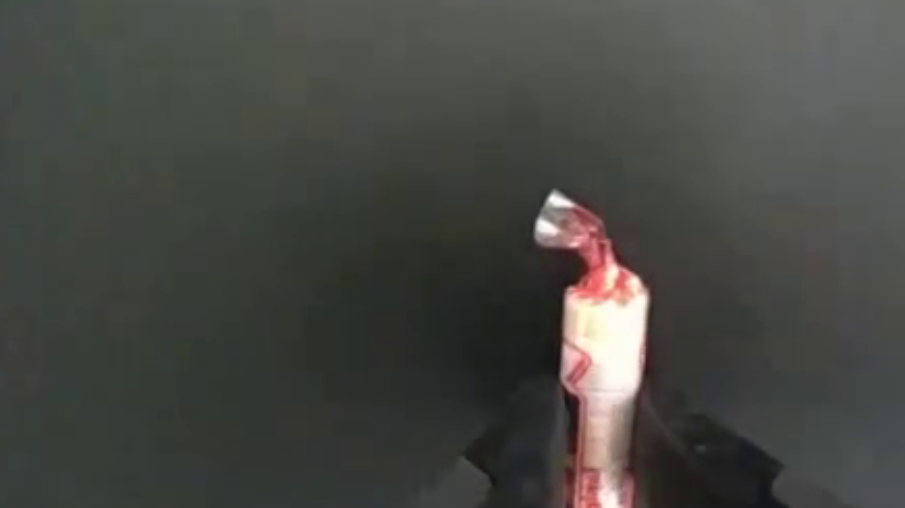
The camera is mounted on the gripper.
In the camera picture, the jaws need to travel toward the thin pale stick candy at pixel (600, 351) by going up.
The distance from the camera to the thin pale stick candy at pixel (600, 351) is 4 inches.
